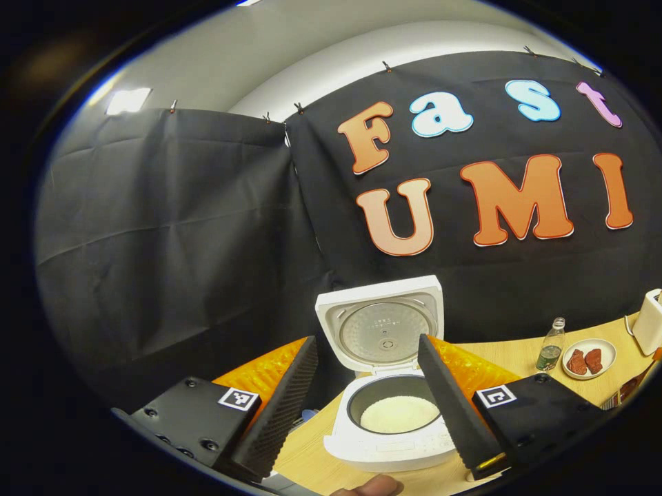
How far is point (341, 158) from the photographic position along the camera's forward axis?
0.958 m

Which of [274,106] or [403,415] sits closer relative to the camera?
[403,415]

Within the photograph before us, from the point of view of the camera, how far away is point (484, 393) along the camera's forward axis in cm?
5.4

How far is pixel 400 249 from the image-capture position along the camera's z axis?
85.1cm

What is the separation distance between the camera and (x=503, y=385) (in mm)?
54

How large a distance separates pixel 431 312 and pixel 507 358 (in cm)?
43.9

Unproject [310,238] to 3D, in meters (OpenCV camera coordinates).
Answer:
(-0.103, -0.053, 1.104)

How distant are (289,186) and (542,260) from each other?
45.77 inches

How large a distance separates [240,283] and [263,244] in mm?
211

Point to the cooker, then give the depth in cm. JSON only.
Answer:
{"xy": [390, 386], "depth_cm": 39.1}

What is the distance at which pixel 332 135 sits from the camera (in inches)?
38.28

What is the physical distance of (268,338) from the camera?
0.787 metres

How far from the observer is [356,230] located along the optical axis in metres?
0.997

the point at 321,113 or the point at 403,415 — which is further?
the point at 321,113

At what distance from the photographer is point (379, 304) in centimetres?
37.6

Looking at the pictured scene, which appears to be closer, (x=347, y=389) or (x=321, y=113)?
(x=347, y=389)

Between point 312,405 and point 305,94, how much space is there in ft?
6.913

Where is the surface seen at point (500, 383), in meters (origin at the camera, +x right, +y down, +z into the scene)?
(0.076, 0.073, 0.061)
